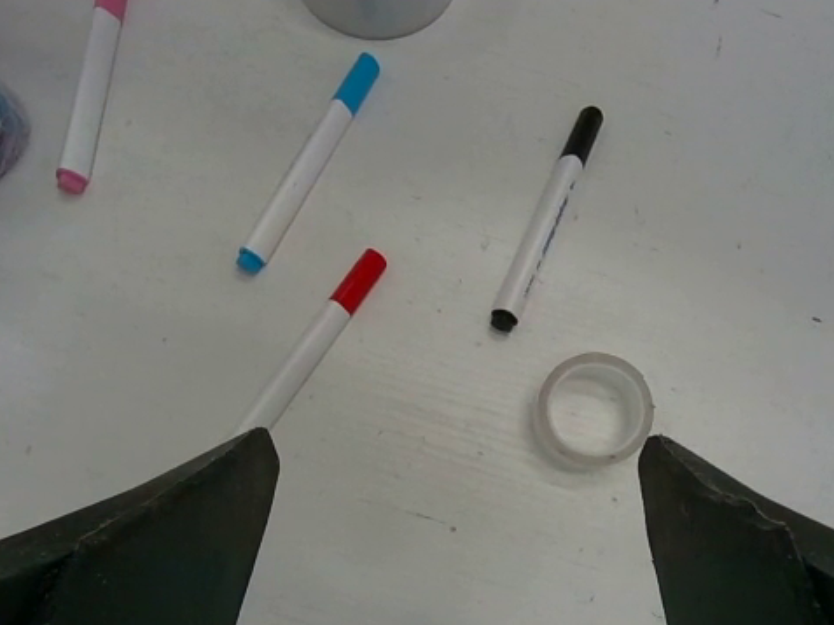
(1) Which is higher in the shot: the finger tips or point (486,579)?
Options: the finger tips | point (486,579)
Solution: the finger tips
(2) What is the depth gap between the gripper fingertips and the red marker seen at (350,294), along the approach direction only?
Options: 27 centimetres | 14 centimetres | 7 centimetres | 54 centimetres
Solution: 14 centimetres
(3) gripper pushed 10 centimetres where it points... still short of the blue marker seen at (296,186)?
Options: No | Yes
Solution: Yes
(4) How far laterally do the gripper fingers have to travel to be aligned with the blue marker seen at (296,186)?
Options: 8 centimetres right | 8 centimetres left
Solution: 8 centimetres left
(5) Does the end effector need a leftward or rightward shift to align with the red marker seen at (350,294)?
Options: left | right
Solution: left
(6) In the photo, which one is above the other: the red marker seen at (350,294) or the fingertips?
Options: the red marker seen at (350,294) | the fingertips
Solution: the red marker seen at (350,294)
